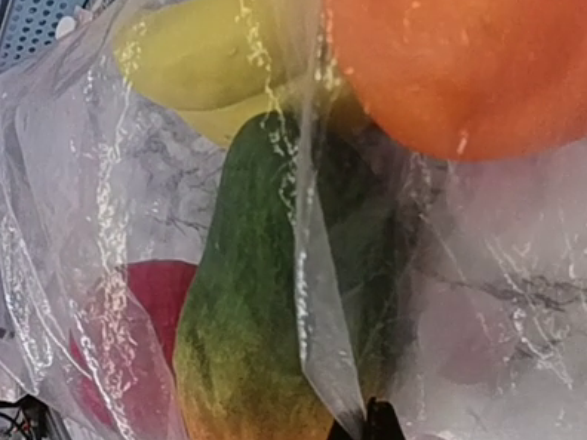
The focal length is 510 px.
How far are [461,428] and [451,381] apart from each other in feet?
0.05

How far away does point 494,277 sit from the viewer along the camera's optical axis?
0.13 meters

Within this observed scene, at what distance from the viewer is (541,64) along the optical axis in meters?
0.08

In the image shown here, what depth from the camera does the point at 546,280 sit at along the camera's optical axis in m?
0.12

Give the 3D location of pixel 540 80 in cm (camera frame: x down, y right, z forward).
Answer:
(-2.4, 4.2, 7.9)

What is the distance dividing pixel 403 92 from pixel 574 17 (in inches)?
1.35

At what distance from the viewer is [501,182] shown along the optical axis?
130mm

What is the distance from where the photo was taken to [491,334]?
131 millimetres

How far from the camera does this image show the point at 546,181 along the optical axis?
12.1cm

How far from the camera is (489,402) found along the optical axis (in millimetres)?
129

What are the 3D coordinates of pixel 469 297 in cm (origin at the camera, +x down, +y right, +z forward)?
(2.2, 4.8, 13.6)

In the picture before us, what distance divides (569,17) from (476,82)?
2.0cm

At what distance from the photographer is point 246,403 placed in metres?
0.12

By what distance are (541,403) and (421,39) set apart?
0.322 feet

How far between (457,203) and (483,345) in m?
0.04

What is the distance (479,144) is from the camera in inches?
3.62

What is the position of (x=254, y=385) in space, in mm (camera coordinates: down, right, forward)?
(39, -10, 118)
